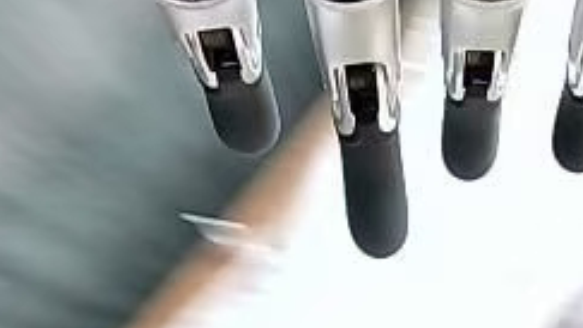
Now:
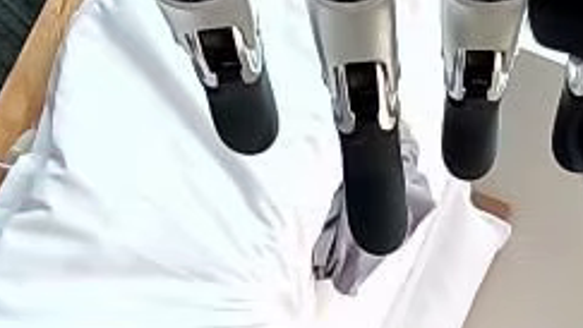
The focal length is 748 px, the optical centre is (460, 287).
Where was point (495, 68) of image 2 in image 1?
on the gripper
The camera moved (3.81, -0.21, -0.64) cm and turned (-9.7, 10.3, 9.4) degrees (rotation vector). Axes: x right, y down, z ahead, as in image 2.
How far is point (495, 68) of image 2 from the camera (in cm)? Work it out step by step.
Same point in image 1: it moves with the camera, so can't triangulate
Depth by eye ≈ 15.9 cm
